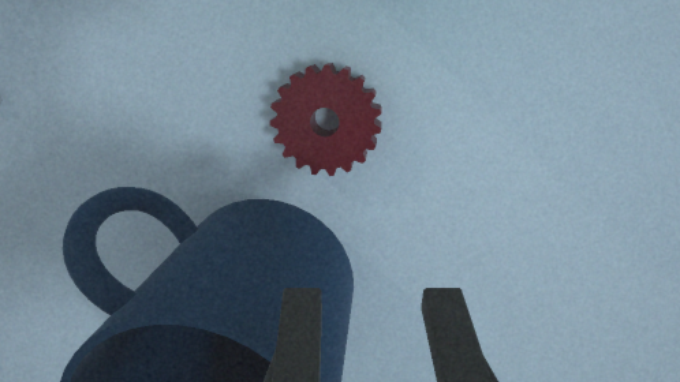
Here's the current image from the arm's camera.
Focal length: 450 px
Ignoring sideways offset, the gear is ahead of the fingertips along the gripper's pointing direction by 9 cm.
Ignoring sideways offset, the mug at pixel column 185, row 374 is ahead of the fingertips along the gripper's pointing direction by 5 cm.
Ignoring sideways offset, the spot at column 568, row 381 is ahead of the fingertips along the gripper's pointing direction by 6 cm.
